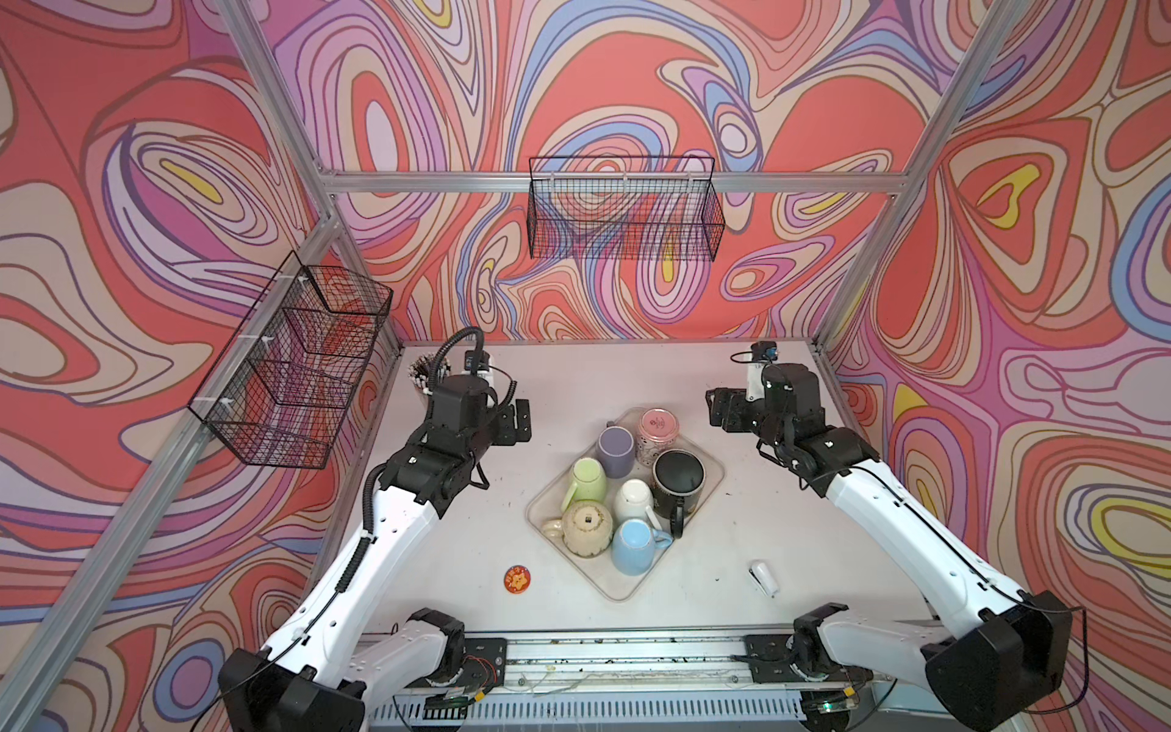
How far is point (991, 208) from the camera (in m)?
0.743
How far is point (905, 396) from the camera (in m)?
0.943
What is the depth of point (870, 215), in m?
0.990
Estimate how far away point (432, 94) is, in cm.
81.4
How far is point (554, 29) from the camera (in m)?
0.745
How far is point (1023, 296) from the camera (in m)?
0.685
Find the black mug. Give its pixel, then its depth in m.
(677, 488), 0.825 m
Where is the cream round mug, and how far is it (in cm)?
(585, 527), 81.2 cm
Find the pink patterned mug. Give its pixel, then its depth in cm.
(658, 427), 91.9 cm
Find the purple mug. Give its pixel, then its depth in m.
(615, 444), 0.929 m
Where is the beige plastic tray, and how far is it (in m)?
(619, 502), 0.853 m
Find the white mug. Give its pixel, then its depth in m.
(633, 498), 0.822 m
